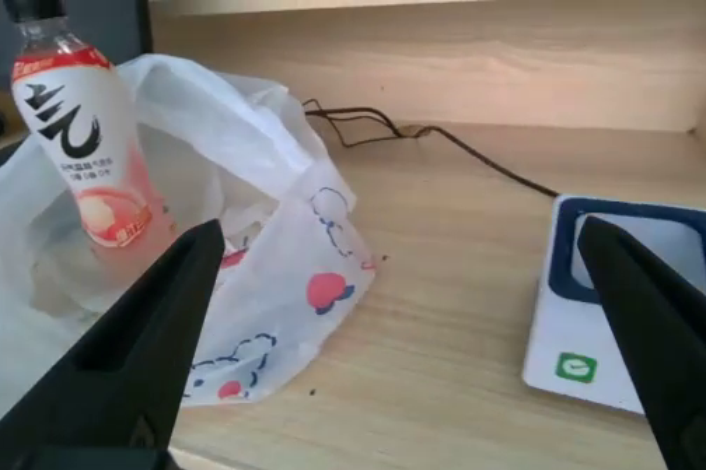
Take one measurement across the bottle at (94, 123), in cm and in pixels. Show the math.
Physical span: about 6.9 cm
Edge pixels: (46, 150), (134, 103)
Span in the image = sqrt((134 - 46)^2 + (150 - 103)^2) = 100 px
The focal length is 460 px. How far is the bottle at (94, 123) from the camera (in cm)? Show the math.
Distance from the camera = focal length * physical span / span in the image = 460 * 6.9 / 100 = 31.7 cm
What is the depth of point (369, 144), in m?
0.564
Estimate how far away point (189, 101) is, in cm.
36.8
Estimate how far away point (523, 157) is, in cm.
49.7
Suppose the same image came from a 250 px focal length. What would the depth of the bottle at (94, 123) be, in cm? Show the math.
Distance from the camera = focal length * physical span / span in the image = 250 * 6.9 / 100 = 17.2 cm
